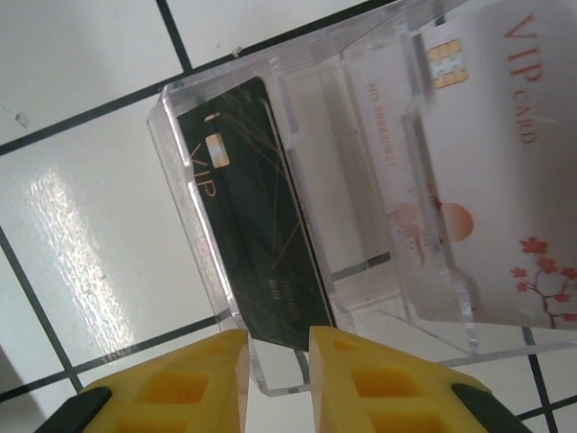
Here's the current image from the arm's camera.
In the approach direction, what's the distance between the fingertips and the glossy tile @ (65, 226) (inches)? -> 2.7 inches
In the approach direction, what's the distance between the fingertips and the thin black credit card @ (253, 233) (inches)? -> 1.6 inches
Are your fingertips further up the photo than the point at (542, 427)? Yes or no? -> Yes
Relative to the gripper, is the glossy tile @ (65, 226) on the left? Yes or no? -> Yes
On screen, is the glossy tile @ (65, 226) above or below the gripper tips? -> Above
